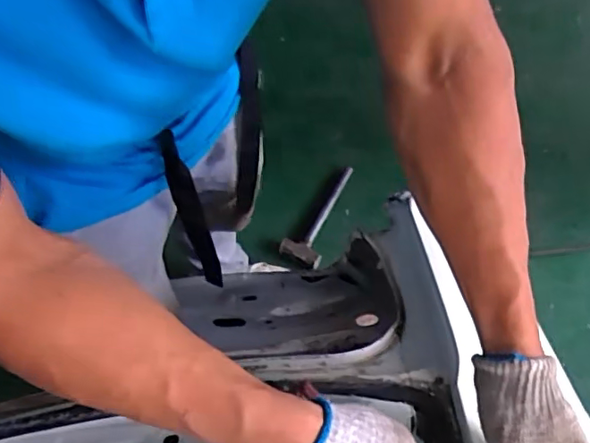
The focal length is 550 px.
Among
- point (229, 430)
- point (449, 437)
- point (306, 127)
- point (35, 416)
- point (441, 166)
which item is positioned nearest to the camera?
point (229, 430)

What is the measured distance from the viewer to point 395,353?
0.596 metres

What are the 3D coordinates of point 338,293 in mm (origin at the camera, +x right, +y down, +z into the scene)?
(81, 135, 1010)

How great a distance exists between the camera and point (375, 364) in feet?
1.929

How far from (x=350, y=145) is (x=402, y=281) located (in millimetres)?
973

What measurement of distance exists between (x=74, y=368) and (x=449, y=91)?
289 mm

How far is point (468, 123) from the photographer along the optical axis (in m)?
0.364

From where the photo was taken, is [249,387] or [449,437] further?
[449,437]

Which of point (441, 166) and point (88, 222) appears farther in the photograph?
point (88, 222)

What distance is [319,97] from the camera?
1.655 m

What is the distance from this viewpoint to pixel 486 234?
1.245 feet

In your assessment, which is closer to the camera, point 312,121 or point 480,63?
point 480,63

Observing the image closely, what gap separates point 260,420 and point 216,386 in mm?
35

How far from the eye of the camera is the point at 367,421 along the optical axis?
1.221 ft

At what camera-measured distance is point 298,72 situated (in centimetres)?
167.9

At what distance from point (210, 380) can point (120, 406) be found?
0.185ft

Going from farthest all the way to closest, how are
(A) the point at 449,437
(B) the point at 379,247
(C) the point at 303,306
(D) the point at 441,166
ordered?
(C) the point at 303,306, (B) the point at 379,247, (A) the point at 449,437, (D) the point at 441,166

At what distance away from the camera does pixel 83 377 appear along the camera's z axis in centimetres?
32.8

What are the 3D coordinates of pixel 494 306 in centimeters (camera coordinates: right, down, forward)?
(14.6, 6.2, 38.8)

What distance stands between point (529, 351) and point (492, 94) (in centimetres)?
18.2

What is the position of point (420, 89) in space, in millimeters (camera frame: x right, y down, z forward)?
(86, -90, 374)

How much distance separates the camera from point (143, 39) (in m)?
0.310

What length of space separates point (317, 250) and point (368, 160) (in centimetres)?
32.0
